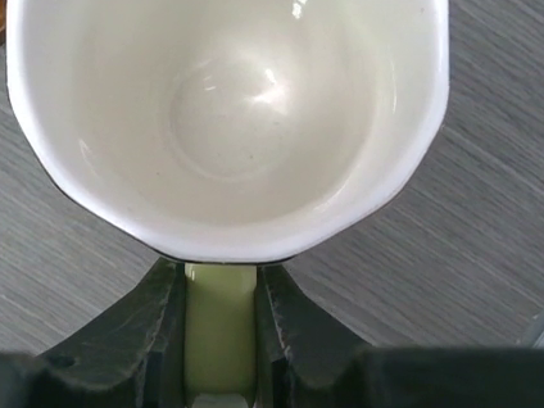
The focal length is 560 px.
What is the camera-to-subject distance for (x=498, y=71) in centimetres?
22.7

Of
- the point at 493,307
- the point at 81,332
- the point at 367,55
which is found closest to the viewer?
the point at 81,332

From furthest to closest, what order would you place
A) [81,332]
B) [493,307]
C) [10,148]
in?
1. [493,307]
2. [10,148]
3. [81,332]

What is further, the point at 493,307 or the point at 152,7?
the point at 493,307

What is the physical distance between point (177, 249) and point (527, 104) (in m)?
0.18

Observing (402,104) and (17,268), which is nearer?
(402,104)

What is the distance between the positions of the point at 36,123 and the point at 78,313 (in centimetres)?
14.6

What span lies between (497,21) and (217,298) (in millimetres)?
180

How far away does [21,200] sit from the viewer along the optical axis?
0.709 feet

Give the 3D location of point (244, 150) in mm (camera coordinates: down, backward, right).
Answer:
(-13, -131, -7)

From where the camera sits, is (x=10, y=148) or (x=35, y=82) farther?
(x=10, y=148)

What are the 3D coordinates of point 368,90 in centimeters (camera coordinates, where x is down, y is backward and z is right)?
(-2.3, -11.4, 1.9)

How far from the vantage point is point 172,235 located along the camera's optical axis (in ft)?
0.32

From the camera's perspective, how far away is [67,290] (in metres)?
0.22

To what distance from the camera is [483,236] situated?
0.23 metres

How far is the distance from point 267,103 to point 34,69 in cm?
5.5

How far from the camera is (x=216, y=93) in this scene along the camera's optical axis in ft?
0.43

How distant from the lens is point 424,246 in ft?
0.76

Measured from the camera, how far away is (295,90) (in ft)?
0.43

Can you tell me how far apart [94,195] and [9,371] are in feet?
0.21

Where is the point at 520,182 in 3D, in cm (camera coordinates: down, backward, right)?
(-0.9, -23.2, 10.0)

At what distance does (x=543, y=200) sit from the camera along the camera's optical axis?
0.23 meters

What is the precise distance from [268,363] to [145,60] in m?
0.08
